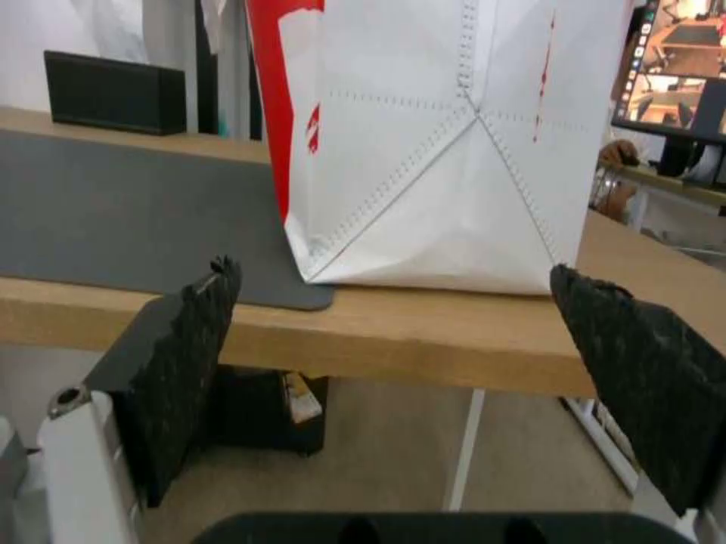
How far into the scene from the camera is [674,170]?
3.705ft

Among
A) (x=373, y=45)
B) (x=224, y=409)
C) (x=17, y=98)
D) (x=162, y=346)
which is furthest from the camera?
(x=224, y=409)

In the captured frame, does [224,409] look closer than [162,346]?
No

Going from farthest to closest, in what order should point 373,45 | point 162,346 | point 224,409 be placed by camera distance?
point 224,409, point 373,45, point 162,346

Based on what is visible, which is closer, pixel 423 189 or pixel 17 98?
pixel 423 189

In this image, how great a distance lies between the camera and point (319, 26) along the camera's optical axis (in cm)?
21.5

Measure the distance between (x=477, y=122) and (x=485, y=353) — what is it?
0.106 m

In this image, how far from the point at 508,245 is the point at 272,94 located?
176 mm

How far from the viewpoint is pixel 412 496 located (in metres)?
1.152

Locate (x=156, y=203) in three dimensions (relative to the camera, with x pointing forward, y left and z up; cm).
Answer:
(37.0, 20.7, 5.3)

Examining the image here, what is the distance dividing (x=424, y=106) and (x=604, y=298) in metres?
0.151

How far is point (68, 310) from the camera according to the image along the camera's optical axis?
8.27 inches

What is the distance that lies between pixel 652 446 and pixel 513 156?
176mm

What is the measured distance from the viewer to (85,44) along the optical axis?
0.767m

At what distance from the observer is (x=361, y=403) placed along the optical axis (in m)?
1.446

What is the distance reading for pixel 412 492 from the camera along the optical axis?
1.162m

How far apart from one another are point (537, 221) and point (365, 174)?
4.61 inches

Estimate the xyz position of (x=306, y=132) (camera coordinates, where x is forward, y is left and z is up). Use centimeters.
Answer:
(22.9, 3.4, 6.6)

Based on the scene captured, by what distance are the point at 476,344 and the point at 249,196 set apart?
296mm

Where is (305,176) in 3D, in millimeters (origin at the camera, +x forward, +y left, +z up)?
(233, 36, 46)

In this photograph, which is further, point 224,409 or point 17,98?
point 224,409

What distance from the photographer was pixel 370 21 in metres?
0.213

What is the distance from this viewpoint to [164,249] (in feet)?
0.909
